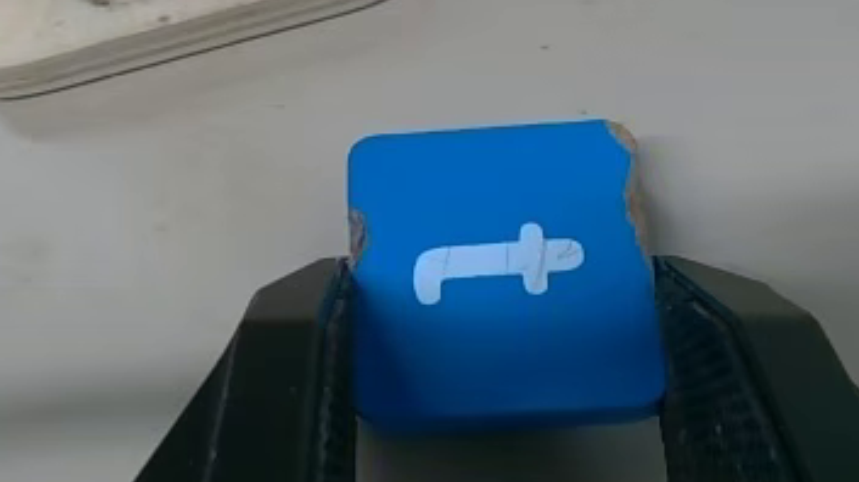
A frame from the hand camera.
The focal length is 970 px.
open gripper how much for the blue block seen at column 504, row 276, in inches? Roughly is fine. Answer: 1 in
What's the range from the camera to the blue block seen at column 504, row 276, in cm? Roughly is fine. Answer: 9 cm
